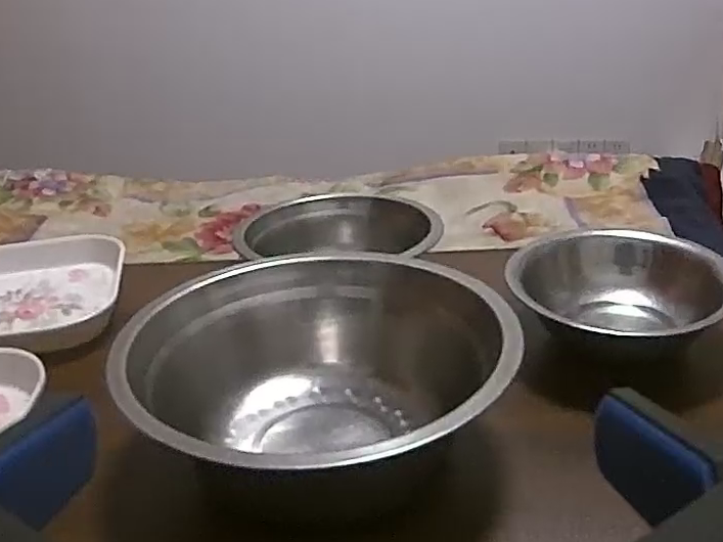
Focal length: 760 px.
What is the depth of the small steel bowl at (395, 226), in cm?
48.7
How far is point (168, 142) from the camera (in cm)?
231.7
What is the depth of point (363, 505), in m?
0.26
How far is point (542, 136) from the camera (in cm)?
226.4
